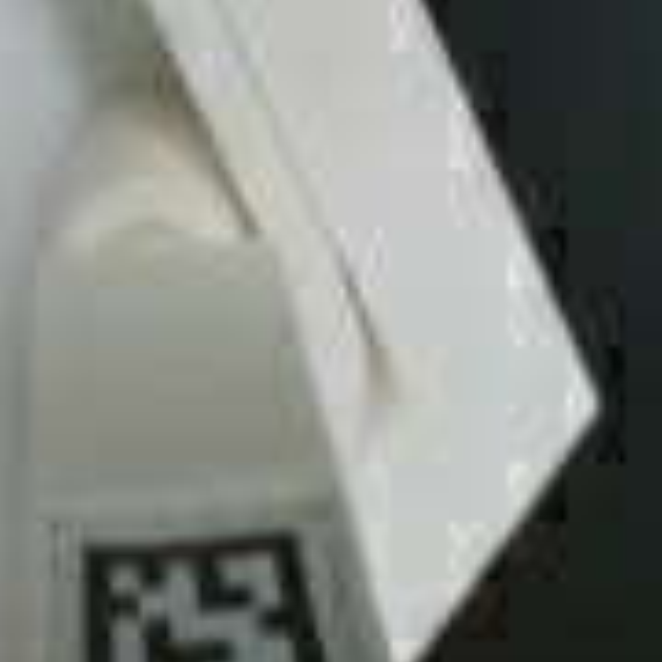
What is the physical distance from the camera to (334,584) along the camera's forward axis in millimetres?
100

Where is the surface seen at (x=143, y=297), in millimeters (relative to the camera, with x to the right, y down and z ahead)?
(-20, -2, 125)

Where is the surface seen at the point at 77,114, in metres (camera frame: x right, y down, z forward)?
(-0.039, -0.019, 0.178)

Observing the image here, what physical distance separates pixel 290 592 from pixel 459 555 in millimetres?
81

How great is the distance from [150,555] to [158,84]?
8.5cm

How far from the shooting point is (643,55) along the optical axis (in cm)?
19.8

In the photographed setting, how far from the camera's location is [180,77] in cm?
17.8

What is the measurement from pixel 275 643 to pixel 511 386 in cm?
8.4

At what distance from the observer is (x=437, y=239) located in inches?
6.53

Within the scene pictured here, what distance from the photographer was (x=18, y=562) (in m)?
0.189

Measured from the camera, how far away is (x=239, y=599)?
0.098 m

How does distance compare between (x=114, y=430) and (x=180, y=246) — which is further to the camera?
(x=180, y=246)

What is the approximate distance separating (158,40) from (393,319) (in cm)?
4.4

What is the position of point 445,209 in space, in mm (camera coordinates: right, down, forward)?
(16, -9, 165)

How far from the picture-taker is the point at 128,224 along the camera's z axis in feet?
0.518

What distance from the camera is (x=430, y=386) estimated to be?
17.0 cm

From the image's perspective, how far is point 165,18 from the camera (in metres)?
0.153

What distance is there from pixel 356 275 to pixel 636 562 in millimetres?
77

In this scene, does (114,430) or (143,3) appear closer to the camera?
(114,430)

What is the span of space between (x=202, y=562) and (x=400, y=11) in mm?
71
